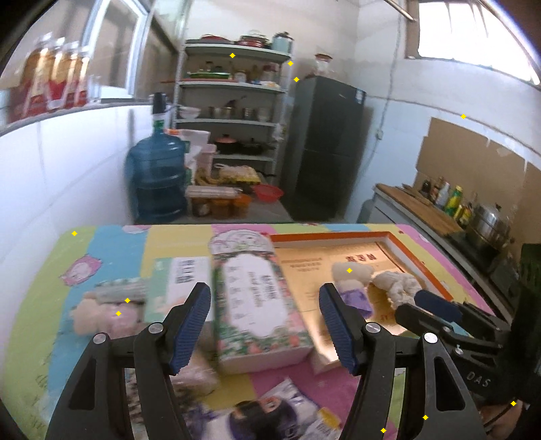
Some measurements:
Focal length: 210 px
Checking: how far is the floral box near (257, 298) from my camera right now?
The z-distance from the camera to the floral box near (257, 298) is 198mm.
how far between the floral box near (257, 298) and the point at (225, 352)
The 3D distance between the floral box near (257, 298) and the point at (225, 352) comes to 64mm.
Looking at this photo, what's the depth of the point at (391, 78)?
From the lens, the point at (391, 78) is about 1331mm away.
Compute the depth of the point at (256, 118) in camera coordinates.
The distance between the lens and the point at (256, 118) is 1897mm.
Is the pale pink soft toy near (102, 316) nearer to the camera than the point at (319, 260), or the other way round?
Checking the point at (319, 260) against the pale pink soft toy near (102, 316), the one with less depth is the pale pink soft toy near (102, 316).
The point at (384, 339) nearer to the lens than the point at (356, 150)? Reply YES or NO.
YES
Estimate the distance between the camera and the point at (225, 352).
Relative to the camera, the point at (225, 352) sits at a depth of 150mm.
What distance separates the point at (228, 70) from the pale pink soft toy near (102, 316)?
The pale pink soft toy near (102, 316) lies at a distance from the point at (228, 70) of about 2215mm.
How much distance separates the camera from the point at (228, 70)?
Measured from the camera, the point at (228, 70) is 1589mm away.
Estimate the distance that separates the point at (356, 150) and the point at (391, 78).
From the point at (356, 150) to the point at (391, 78) it is 898mm.
